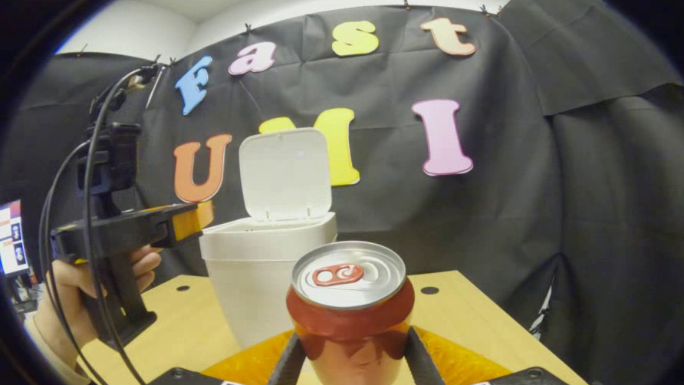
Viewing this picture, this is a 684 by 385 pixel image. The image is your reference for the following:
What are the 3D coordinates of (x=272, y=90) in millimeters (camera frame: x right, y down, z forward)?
(-276, -466, 873)

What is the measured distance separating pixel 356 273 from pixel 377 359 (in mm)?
52

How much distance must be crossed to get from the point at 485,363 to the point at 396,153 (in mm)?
741

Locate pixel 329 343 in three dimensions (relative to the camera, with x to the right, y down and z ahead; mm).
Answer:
(-7, 74, 88)

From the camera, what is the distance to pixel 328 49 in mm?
846

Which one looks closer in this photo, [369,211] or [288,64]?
[369,211]

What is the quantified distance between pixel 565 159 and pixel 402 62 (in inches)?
27.43

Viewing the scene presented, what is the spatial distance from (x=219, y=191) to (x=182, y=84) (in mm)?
744

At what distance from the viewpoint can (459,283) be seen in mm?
620

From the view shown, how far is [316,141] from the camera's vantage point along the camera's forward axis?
47.0 cm

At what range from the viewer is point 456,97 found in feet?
2.348

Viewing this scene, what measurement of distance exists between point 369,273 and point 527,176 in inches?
32.46

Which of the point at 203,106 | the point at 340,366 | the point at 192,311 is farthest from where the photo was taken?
the point at 203,106

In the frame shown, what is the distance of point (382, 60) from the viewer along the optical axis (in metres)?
0.805

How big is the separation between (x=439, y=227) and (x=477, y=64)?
2.308ft

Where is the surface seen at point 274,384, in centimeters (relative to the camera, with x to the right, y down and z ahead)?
(-2.9, 8.2, 6.5)

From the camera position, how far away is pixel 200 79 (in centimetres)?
93.3

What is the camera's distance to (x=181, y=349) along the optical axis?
1.093 feet

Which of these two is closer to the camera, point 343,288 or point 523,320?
point 343,288

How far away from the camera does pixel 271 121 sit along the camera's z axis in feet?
2.815

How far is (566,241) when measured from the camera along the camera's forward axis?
573 millimetres

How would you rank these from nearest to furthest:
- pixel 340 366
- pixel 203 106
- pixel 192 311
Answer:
1. pixel 340 366
2. pixel 192 311
3. pixel 203 106

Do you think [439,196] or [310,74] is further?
[310,74]
